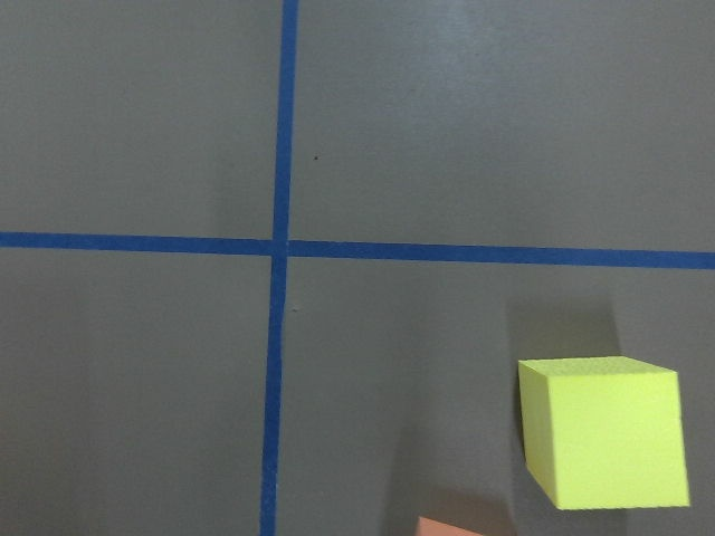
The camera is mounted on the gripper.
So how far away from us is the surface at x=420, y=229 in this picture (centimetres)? About 31.5 centimetres from the camera.
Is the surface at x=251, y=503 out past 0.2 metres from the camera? Yes
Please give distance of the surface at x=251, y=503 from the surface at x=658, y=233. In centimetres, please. The distance is about 29.2 centimetres.
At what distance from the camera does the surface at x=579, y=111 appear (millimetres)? I'd estimate 310 millimetres.
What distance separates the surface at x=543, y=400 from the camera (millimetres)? That's 256 millimetres.
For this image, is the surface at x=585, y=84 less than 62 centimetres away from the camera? Yes
